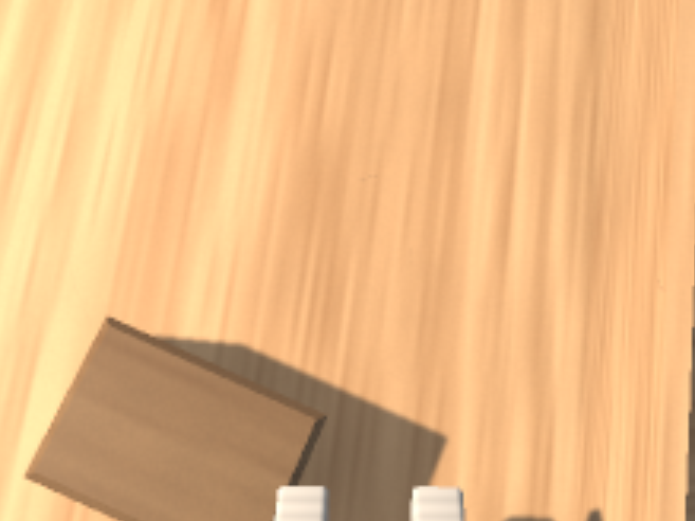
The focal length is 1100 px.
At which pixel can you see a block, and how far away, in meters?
(176, 446), 0.159 meters

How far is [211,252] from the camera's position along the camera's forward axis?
7.26 inches

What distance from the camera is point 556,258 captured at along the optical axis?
18.8cm

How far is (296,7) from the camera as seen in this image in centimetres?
19.4

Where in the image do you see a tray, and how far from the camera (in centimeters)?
(141,77), 19.0 centimeters

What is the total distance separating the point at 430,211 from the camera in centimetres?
18.8

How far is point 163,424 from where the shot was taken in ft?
0.523

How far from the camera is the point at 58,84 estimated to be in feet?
0.619

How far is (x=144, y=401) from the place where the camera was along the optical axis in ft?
0.524
